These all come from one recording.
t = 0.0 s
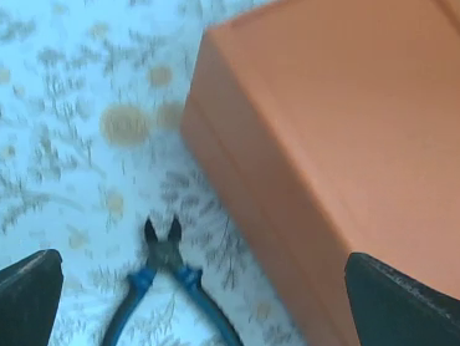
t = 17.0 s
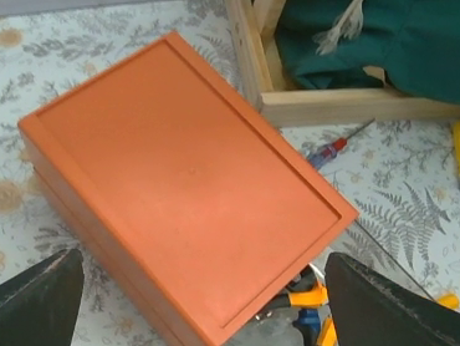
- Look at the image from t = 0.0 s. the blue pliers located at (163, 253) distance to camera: 14.1 inches
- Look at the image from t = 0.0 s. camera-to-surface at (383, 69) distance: 11.5 inches
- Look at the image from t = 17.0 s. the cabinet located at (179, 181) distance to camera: 15.0 inches
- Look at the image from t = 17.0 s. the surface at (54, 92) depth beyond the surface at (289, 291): 6.1 inches
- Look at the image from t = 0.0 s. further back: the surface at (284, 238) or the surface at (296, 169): the surface at (284, 238)
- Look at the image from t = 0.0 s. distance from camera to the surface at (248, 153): 11.7 inches
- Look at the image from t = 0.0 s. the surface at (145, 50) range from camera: 16.9 inches
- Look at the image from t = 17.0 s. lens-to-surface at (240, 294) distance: 13.6 inches
